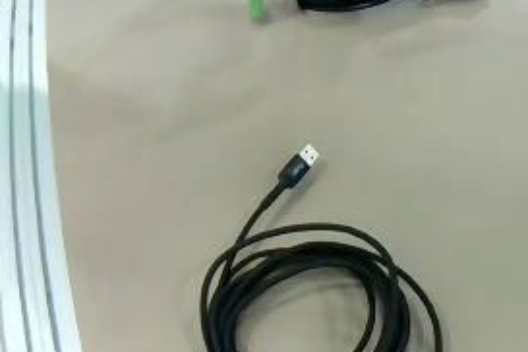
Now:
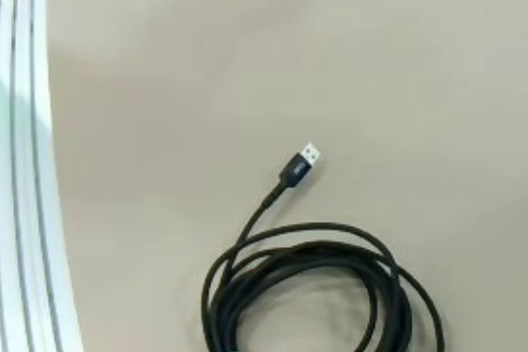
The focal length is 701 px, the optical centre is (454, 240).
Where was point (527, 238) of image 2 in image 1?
[525, 239]
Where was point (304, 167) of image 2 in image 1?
[303, 168]
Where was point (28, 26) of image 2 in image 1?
[26, 26]
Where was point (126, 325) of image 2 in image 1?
[125, 326]
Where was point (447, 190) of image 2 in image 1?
[446, 191]
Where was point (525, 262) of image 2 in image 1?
[523, 262]
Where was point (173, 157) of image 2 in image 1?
[172, 158]
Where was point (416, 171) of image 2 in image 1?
[415, 172]
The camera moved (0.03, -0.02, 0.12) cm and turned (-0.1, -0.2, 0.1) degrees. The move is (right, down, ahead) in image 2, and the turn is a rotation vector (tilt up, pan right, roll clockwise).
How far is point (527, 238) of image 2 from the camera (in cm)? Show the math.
In image 1: (525, 239)
Lens distortion: small
Without the rotation = (525, 239) rotated by (0.1, 0.2, -0.1) degrees = (527, 238)
Shift in x = 527 - 527 = 0 px, too small to triangulate
Depth by eye ~ 46.0 cm
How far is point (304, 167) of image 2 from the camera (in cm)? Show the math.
In image 1: (303, 168)
Lens distortion: small
Without the rotation = (303, 168) rotated by (0.1, 0.2, -0.1) degrees = (305, 167)
Shift in x = 305 - 304 = 1 px, too small to triangulate
Depth by eye ~ 47.4 cm
